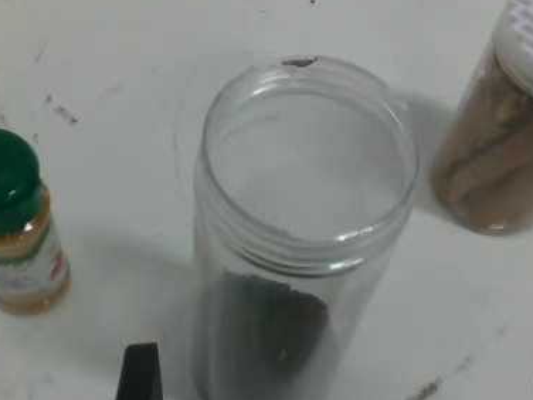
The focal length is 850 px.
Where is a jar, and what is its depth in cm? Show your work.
Location: (308, 162)
Endpoints: (194, 224), (386, 263)
Apparent span = √((386 - 194)² + (263 - 224)²) = 196 px
Real span ≈ 5.8 cm
Depth = focal length × real span / apparent span = 850 × 5.8 / 196 = 25.2 cm
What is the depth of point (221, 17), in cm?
48.7
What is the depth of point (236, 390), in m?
0.34
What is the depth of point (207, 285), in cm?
27.9
